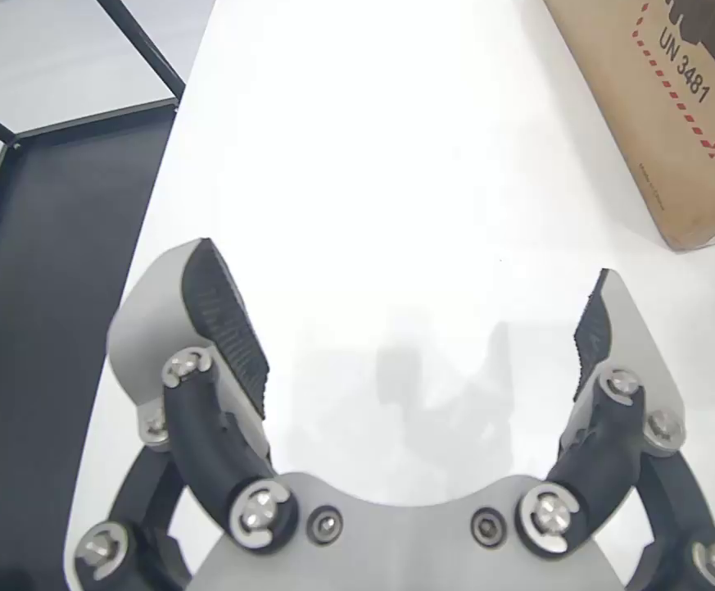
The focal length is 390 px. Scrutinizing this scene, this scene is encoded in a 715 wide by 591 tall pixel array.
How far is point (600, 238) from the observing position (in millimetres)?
223

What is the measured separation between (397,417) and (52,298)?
0.585 metres

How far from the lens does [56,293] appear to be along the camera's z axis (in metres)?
0.587

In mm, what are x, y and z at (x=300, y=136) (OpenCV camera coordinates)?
(-45, -125, 303)

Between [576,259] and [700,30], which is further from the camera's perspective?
[576,259]

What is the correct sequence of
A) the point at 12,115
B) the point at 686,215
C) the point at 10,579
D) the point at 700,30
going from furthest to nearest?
1. the point at 12,115
2. the point at 10,579
3. the point at 686,215
4. the point at 700,30

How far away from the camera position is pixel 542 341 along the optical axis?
0.213 metres

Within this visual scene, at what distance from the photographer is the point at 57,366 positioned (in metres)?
0.549

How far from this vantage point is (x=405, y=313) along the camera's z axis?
0.238 metres

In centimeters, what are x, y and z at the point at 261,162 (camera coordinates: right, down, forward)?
(-7.4, -10.2, 30.2)

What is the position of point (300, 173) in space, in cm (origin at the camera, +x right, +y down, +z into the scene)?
(-4.3, -9.1, 29.1)

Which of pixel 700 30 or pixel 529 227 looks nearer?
pixel 700 30

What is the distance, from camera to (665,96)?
7.04 inches

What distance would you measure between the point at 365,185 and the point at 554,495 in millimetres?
241

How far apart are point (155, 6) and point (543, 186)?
6.104ft

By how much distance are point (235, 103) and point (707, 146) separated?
1.105 ft

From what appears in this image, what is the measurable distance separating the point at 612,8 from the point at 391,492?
1.022 ft

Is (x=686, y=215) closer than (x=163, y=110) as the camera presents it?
Yes

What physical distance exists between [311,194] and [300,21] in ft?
0.659

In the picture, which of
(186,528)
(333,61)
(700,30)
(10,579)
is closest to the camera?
(700,30)

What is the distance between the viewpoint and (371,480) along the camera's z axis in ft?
0.699

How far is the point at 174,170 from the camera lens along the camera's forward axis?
318 mm

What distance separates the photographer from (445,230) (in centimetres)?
24.9
